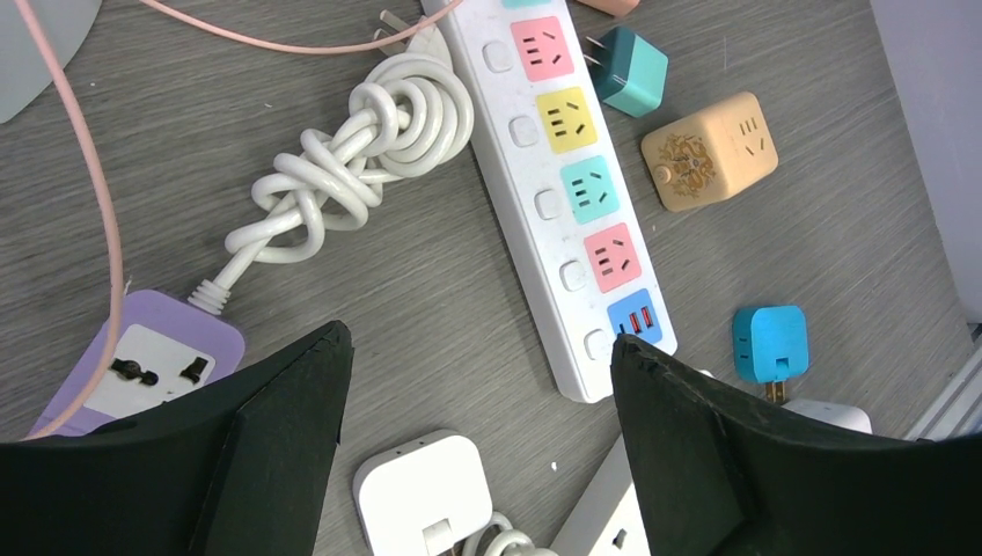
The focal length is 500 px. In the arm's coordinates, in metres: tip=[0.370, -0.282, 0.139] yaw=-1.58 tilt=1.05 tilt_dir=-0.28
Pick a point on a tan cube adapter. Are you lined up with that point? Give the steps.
Tan cube adapter: at (710, 153)
Spot straight below the gripper: (380, 339)
Gap right in the image ≈ 0.185 m
Gap up in the image ≈ 0.113 m
Image right, in the arm's axes = (cos(yaw), sin(yaw)) = (cos(-1.58), sin(-1.58)) = (-0.009, -1.000)
Image up, in the arm's axes = (-sin(yaw), cos(yaw)) = (1.000, -0.009)
Move = gap right × image right + gap up × image up = 0.185 × (-0.009, -1.000) + 0.113 × (1.000, -0.009) = (0.111, -0.186) m
Goal = tip + move = (0.370, -0.282) + (0.111, -0.186) = (0.481, -0.468) m
Distance to move = √(0.111² + (-0.186)²) = 0.217 m
Lined up (within 0.02 m)? 0.217 ≥ 0.02, so no
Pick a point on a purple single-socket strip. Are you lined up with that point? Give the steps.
Purple single-socket strip: at (175, 319)
Spot straight below the gripper: (380, 339)
Gap right in the image ≈ -0.089 m
Gap up in the image ≈ 0.008 m
Image right, in the arm's axes = (cos(yaw), sin(yaw)) = (cos(-1.58), sin(-1.58)) = (-0.009, -1.000)
Image up, in the arm's axes = (-sin(yaw), cos(yaw)) = (1.000, -0.009)
Move = gap right × image right + gap up × image up = -0.089 × (-0.009, -1.000) + 0.008 × (1.000, -0.009) = (0.009, 0.089) m
Goal = tip + move = (0.370, -0.282) + (0.009, 0.089) = (0.379, -0.193) m
Distance to move = √(0.009² + 0.089²) = 0.089 m
Lined up (within 0.02 m)? 0.089 ≥ 0.02, so no
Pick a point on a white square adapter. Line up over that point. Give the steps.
White square adapter: at (420, 483)
Spot straight below the gripper: (380, 339)
Gap right in the image ≈ 0.020 m
Gap up in the image ≈ -0.072 m
Image right, in the arm's axes = (cos(yaw), sin(yaw)) = (cos(-1.58), sin(-1.58)) = (-0.009, -1.000)
Image up, in the arm's axes = (-sin(yaw), cos(yaw)) = (1.000, -0.009)
Move = gap right × image right + gap up × image up = 0.020 × (-0.009, -1.000) + (-0.072) × (1.000, -0.009) = (-0.072, -0.019) m
Goal = tip + move = (0.370, -0.282) + (-0.072, -0.019) = (0.298, -0.301) m
Distance to move = √((-0.072)² + (-0.019)²) = 0.074 m
Lined up before moving (within 0.02 m)? 0.074 ≥ 0.02, so no
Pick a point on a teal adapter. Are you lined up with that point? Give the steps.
Teal adapter: at (629, 64)
Spot straight below the gripper: (380, 339)
Gap right in the image ≈ 0.144 m
Gap up in the image ≈ 0.171 m
Image right, in the arm's axes = (cos(yaw), sin(yaw)) = (cos(-1.58), sin(-1.58)) = (-0.009, -1.000)
Image up, in the arm's axes = (-sin(yaw), cos(yaw)) = (1.000, -0.009)
Move = gap right × image right + gap up × image up = 0.144 × (-0.009, -1.000) + 0.171 × (1.000, -0.009) = (0.170, -0.146) m
Goal = tip + move = (0.370, -0.282) + (0.170, -0.146) = (0.540, -0.428) m
Distance to move = √(0.170² + (-0.146)²) = 0.224 m
Lined up (within 0.02 m)? 0.224 ≥ 0.02, so no
